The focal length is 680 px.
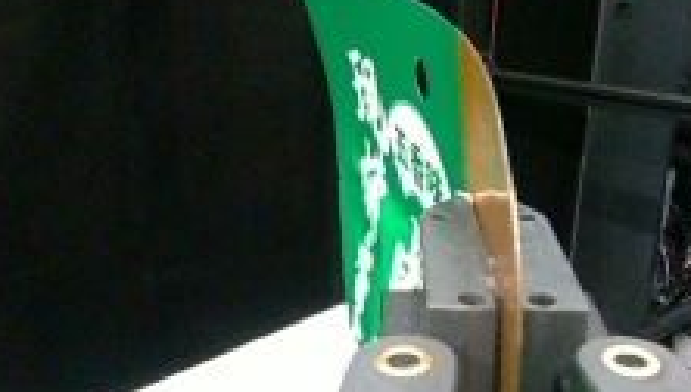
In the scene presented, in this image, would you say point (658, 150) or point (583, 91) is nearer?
point (583, 91)

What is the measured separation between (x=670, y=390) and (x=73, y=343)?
4.140 ft

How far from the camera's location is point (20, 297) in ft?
3.727

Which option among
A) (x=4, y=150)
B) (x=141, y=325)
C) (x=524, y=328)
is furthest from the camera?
(x=141, y=325)

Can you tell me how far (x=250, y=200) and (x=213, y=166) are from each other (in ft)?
0.330

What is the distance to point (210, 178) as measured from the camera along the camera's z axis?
4.155 ft

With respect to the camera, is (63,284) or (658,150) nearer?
(63,284)

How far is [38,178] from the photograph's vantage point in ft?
3.651

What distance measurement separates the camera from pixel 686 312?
5.359 ft

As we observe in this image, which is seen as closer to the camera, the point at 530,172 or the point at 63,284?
the point at 63,284

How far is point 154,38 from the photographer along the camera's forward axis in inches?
45.52

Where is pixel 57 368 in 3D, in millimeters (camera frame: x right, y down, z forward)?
(-487, 296, 1194)

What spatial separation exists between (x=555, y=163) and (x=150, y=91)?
0.806m

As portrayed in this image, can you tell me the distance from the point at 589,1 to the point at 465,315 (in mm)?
1330

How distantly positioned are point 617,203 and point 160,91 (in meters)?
0.994

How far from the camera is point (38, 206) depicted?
112.2 cm

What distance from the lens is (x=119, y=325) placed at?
1.239m

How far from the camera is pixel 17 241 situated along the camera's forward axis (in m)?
1.116

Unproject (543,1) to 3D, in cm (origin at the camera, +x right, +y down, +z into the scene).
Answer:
(39.0, -38.3, 131.7)

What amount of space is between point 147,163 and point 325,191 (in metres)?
0.363

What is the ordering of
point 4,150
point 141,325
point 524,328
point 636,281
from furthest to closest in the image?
point 636,281 → point 141,325 → point 4,150 → point 524,328

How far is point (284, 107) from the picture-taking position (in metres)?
1.316

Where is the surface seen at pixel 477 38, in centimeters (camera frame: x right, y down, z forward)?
(27.1, -31.9, 137.2)
